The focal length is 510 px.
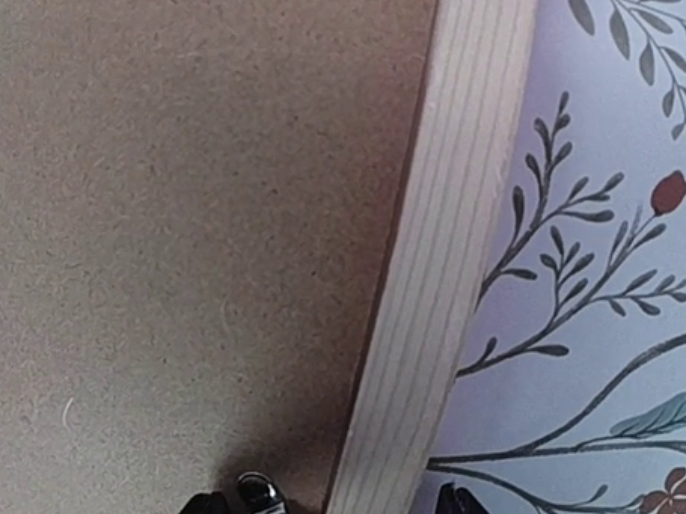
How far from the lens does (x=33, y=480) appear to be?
100 mm

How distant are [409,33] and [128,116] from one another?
0.055 m

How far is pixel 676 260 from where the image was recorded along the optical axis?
8.8 cm

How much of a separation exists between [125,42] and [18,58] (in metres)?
0.030

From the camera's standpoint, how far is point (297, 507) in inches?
3.70

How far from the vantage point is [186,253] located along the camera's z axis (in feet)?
0.302

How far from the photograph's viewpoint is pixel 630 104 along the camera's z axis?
3.41 inches

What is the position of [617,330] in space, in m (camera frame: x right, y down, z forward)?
(0.055, 0.015, 0.092)

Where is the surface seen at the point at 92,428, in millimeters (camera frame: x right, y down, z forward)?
(-53, 37, 97)

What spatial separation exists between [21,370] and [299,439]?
0.065 metres

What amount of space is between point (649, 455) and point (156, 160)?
0.119 m

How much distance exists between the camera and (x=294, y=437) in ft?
0.303

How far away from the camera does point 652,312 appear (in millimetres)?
90

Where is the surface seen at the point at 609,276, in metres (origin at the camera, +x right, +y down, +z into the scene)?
(0.052, 0.004, 0.091)

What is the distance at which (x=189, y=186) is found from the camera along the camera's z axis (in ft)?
0.299

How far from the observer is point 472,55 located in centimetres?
7.7

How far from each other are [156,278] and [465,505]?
0.071 m

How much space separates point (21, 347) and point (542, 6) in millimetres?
131
